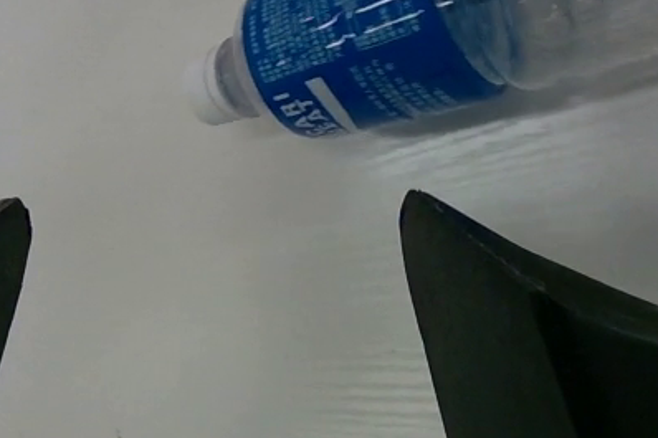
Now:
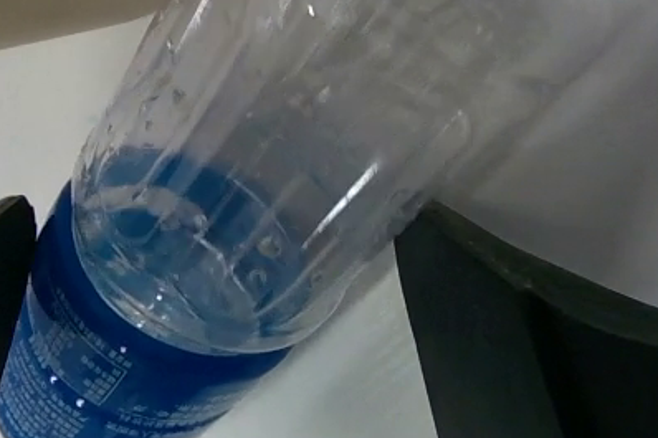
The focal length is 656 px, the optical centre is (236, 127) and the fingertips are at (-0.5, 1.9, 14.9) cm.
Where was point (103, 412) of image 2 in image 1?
[358, 56]
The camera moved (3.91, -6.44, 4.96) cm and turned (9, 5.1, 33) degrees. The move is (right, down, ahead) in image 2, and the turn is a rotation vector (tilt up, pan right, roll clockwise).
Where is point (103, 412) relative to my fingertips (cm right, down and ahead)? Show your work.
Match in image 1: (358, 56)
Lens distortion: small
With the camera's turn undone = (358, 56) rotated by (-9, -5.1, -33) degrees = (272, 116)
Disparity in y = 116 − 412 = -296 px
Pixels from centre = 116 − 127 = -11 px
Depth = (focal length × move down − pixels from centre × move ahead) / disparity = (656 × (-6.44) − (-11) × 4.96) / (-296) = (-4224.64 − (-54.56)) / (-296) = -4170.08 / (-296) = 14.1 cm
Right of the camera = (x − centre x) × depth / focal length = (103 − 236) × 14.1 / 656 = -2.9 cm
Down from the camera = (y − centre y) × depth / focal length = (412 − 127) × 14.1 / 656 = 6.1 cm
Offset = (right, down, depth) − fingertips = (-2.9, 6.1, 14.1) − (-0.5, 1.9, 14.9) = (-2.4, 4.2, -0.8) cm
Between the fingers? no
